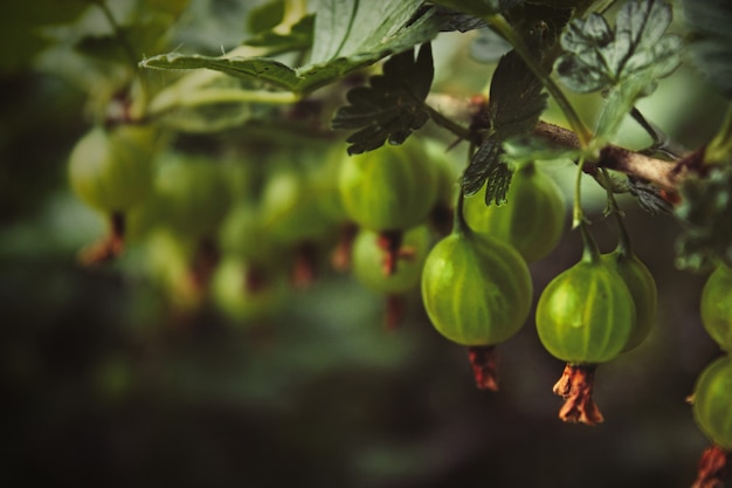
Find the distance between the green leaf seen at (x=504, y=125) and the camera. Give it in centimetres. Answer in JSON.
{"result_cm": 17}
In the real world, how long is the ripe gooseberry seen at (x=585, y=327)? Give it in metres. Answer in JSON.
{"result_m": 0.03}
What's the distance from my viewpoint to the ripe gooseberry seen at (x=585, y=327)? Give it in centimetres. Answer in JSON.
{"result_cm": 17}
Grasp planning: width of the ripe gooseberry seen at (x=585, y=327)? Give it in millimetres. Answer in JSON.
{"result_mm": 14}
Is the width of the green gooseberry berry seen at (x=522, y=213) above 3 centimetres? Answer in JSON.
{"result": false}
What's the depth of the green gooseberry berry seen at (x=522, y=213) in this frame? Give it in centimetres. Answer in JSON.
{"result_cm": 19}
